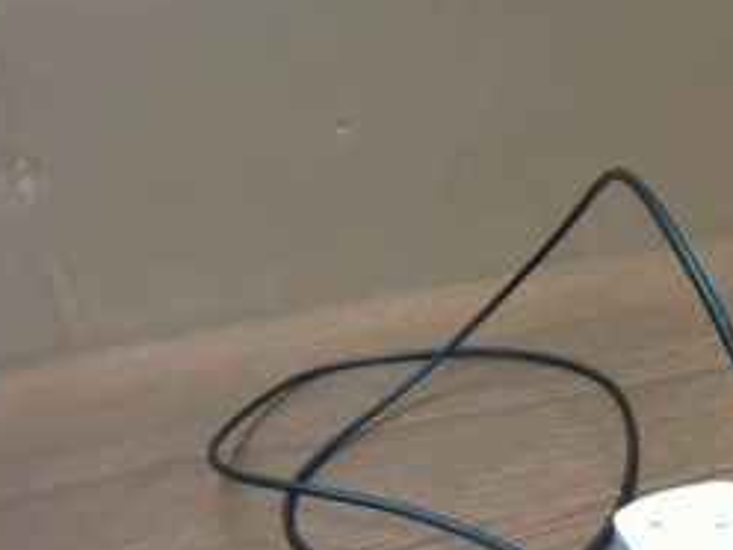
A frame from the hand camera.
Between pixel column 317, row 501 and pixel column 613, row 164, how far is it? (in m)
0.302 meters
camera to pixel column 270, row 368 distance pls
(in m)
0.570 meters
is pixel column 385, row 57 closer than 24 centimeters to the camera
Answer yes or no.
No
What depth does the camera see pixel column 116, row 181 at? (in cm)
61.1 centimeters
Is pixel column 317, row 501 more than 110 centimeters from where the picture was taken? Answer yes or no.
No
